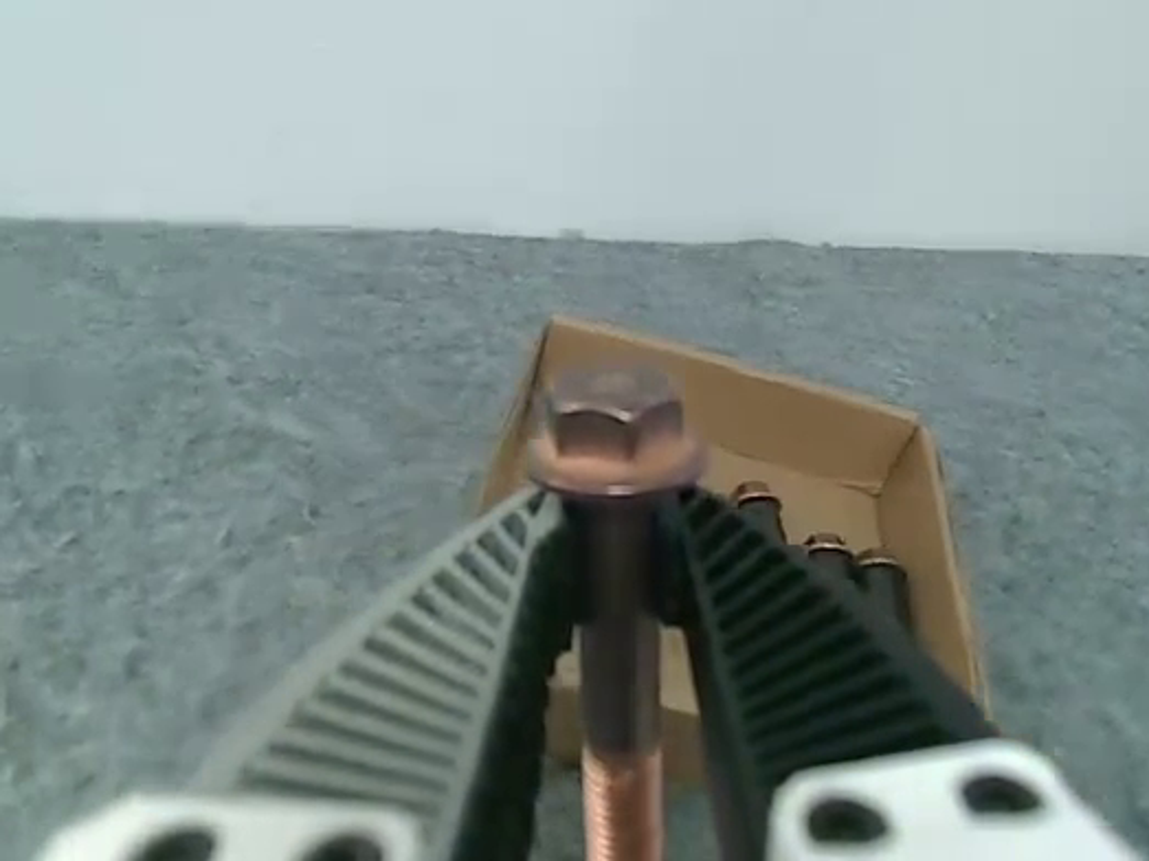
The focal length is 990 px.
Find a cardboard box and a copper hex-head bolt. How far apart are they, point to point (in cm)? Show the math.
Cardboard box: pixel (851, 466), depth ≈ 42.1 cm
Copper hex-head bolt: pixel (611, 438), depth ≈ 11.4 cm
Difference in the image plane ≈ 8.7 cm
Depth difference = 42.1 − 11.4 = 30.7 cm
Straight-line distance = √(difference in the image plane² + depth difference²) = √(8.7² + 30.7²) = 31.9 cm
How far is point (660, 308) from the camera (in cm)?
49.7
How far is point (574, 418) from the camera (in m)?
0.113
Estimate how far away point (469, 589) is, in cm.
9.9
